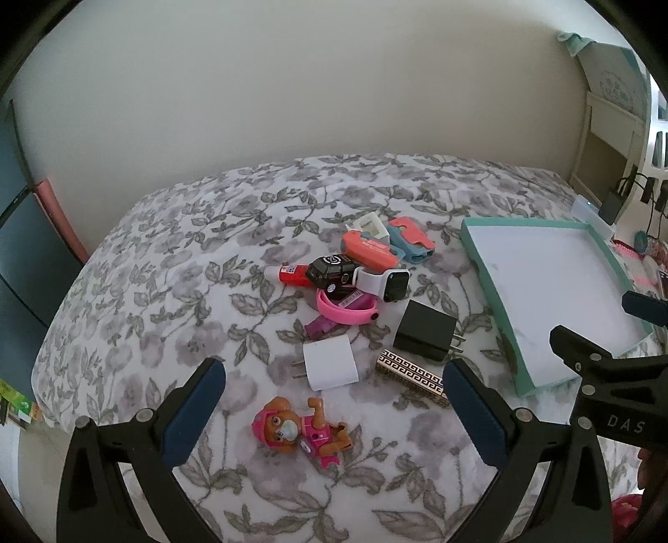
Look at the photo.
- more distant: the plush floral blanket at [175, 259] or the spot at pixel [173, 212]: The spot at pixel [173, 212].
- sensor-to-plastic pup figurine at [303, 432] distance: 178 mm.
- estimated 3D distance, the plush floral blanket at [175, 259] to the plastic pup figurine at [303, 432]: 361 mm.
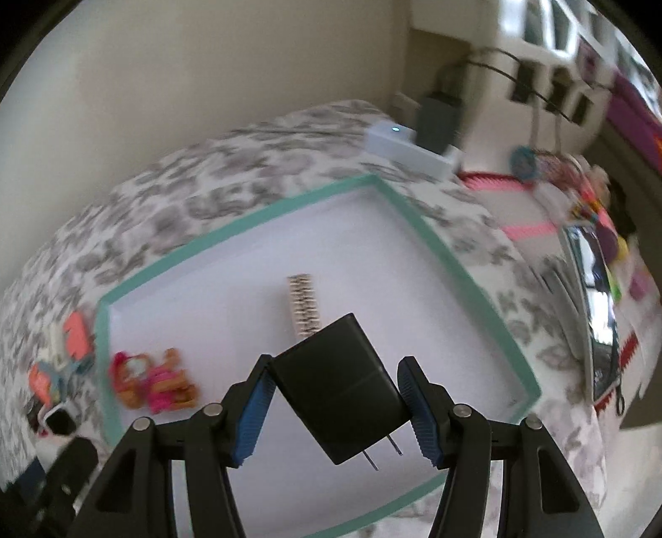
- more distant: the tube at [305, 305] or the black plug charger at [340, 387]: The tube.
- sensor-to-tray at [439, 244] distance: 199 mm.
- estimated 3D distance, the black plug charger at [340, 387] to the tray at [439, 244]: 151 mm.
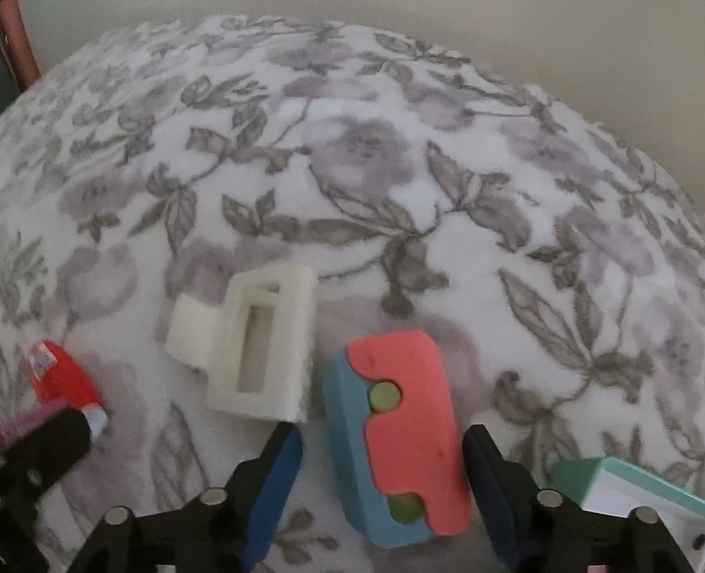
- more distant: the spot at pixel [527, 504] or the pink-and-blue eraser at [406, 438]: The pink-and-blue eraser at [406, 438].
- sensor-to-spot at pixel [389, 268] distance: 149 mm.
- estimated 3D distance, the white hair clip at [253, 335] to the pink-and-blue eraser at [406, 438]: 60 mm.
